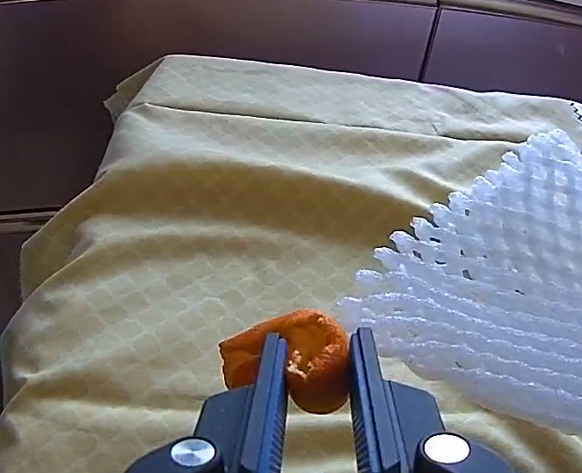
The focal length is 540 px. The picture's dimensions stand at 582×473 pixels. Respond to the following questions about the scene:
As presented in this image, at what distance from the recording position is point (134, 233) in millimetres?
261

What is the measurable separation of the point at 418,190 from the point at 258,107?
0.129 metres

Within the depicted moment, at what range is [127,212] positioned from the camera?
27.3 centimetres

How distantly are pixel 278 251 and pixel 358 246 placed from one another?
0.141ft

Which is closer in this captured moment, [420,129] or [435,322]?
[435,322]

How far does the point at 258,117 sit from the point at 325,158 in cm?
6.1

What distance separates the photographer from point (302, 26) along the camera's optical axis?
60.0cm

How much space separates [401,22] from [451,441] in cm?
63.6

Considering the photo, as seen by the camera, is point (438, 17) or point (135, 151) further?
point (438, 17)

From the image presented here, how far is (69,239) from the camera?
0.869ft

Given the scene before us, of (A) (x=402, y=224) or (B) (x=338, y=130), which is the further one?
(B) (x=338, y=130)

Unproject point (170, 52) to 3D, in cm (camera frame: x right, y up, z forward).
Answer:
(-13.9, 20.7, 57.9)

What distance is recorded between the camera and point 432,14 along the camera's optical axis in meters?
0.633

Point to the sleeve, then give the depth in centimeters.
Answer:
(520, 293), 16.2 centimeters

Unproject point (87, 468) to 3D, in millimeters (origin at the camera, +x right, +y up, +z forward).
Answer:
(-73, -83, 172)

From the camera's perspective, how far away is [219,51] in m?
0.596

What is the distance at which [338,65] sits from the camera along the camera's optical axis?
0.650 meters

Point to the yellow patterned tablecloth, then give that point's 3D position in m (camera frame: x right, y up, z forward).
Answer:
(220, 222), at (-0.037, 0.007, 0.280)

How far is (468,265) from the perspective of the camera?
16.9 cm
